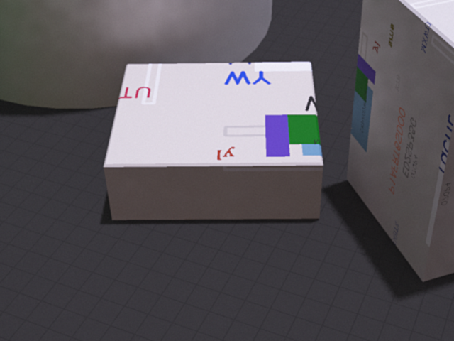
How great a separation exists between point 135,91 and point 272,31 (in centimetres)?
12.4

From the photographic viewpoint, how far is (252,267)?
0.295 meters

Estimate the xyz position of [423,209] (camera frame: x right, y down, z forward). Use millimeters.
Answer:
(69, 14, 273)

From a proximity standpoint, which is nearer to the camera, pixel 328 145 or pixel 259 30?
pixel 328 145

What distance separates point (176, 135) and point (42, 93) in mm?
97

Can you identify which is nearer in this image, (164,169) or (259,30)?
(164,169)

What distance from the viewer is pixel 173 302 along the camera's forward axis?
28.2cm

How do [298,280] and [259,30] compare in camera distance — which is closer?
[298,280]

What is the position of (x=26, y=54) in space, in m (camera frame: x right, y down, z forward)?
(-0.093, -0.054, 0.363)

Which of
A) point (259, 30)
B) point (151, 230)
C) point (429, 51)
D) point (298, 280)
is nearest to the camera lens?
point (429, 51)

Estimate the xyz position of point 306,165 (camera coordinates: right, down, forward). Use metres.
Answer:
(0.030, -0.002, 0.297)

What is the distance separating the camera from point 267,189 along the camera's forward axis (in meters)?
0.304

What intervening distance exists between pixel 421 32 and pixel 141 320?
137 mm

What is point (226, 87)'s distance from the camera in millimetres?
338

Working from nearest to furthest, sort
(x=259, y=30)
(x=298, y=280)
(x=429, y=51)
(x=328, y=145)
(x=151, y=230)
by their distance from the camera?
(x=429, y=51) → (x=298, y=280) → (x=151, y=230) → (x=328, y=145) → (x=259, y=30)

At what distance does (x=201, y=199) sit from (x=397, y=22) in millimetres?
103

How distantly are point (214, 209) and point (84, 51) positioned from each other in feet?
0.342

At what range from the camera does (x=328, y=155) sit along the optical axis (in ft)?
1.137

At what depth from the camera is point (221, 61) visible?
396 millimetres

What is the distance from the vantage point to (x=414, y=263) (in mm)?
289

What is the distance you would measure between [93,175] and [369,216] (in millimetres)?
120

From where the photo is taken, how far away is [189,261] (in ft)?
0.978

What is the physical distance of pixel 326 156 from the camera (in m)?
0.346
